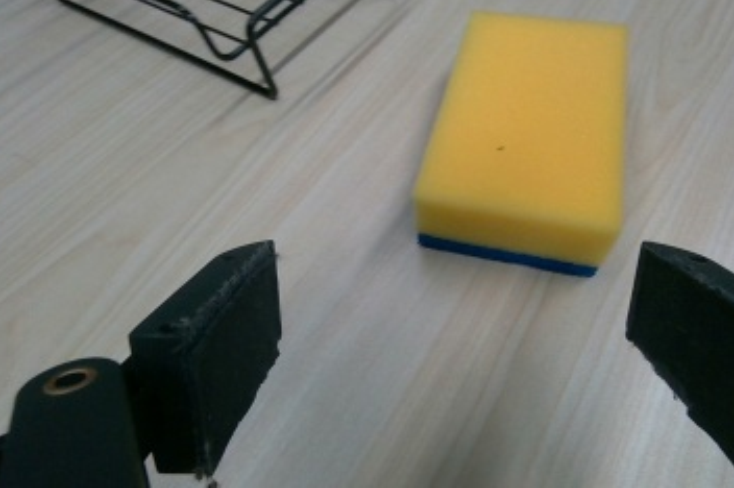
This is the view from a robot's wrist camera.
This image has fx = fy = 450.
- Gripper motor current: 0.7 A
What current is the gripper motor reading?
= 0.7 A
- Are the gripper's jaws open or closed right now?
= They're open.
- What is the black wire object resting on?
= The black wire object is resting on a light wood-grain surface.
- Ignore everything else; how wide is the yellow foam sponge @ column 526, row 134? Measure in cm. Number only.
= 6.7
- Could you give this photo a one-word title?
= Sponge
